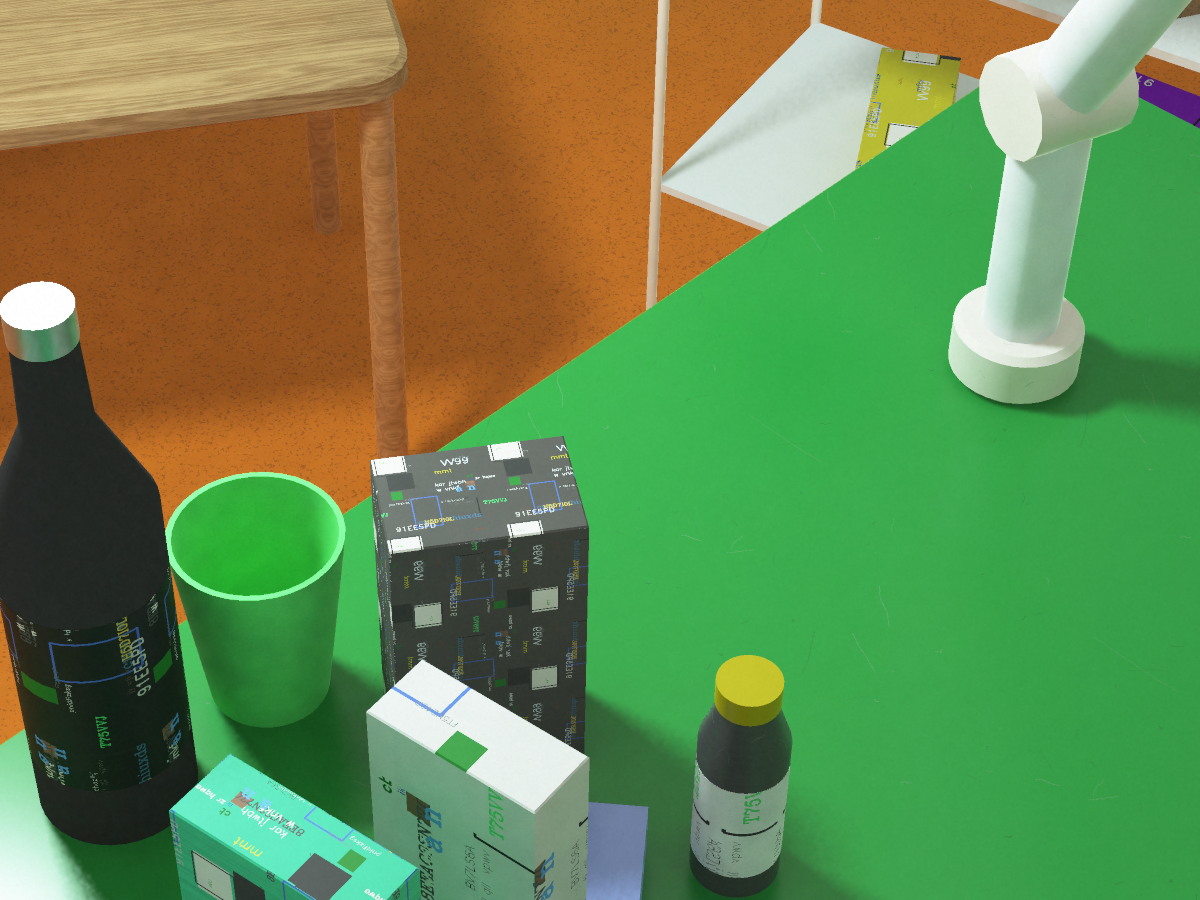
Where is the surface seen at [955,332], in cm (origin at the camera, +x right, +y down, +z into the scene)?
(19.9, -6.6, 146.8)

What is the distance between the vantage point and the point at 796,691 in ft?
4.306

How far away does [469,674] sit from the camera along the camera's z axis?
1211 mm

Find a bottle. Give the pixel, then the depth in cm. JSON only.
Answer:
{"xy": [741, 780], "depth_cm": 116.1}

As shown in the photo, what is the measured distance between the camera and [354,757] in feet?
4.188

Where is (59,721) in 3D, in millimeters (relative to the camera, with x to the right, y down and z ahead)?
(-242, 122, 1177)

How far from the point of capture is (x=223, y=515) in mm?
1274

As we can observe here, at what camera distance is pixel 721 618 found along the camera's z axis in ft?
4.420

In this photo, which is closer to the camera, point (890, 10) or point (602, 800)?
point (602, 800)

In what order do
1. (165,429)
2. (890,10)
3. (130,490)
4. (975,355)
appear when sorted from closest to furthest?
(130,490) → (975,355) → (165,429) → (890,10)

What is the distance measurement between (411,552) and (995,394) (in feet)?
1.452

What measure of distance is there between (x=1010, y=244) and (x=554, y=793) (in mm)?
489

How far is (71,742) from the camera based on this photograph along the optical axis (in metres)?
1.185

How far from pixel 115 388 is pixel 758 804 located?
1379 millimetres

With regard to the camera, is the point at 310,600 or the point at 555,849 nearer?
the point at 555,849

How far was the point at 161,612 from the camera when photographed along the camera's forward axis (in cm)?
116.0

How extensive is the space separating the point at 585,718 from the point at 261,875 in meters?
0.310

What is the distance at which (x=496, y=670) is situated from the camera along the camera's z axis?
121.3 centimetres
